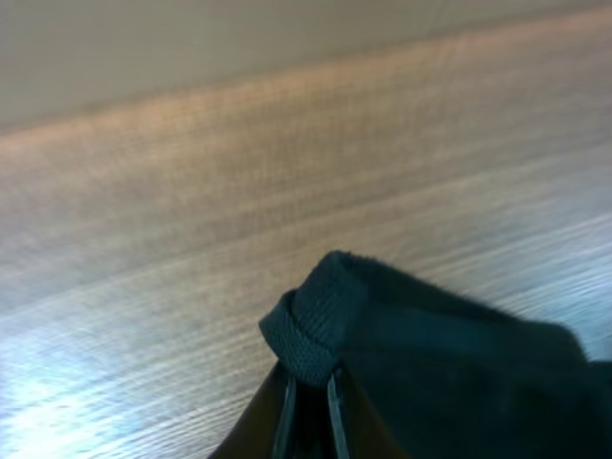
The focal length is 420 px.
Between the spot at pixel 385,278 and the spot at pixel 594,378, how far is it in meters? Number only.
0.116
please estimate depth for the spot at pixel 559,115
Give it in meters. Number only.
0.249
how about the spot at pixel 385,278, is it farther than 0.1 m from the camera
Return a boolean.
True
I want to know how far the spot at pixel 594,378 is from the camera. Give it in meters. Number only.
0.203
camera to the spot at pixel 203,65 distance pls
Give it in meters. Number only.
0.223
What distance is the spot at pixel 281,217 from the camera at in meters? Number only.
0.222
depth of the spot at pixel 355,130
Give it in meters. Number only.
0.239
Please estimate how far the spot at pixel 566,369 lies from the spot at pixel 203,65. Give it in meters. Number only.
0.246
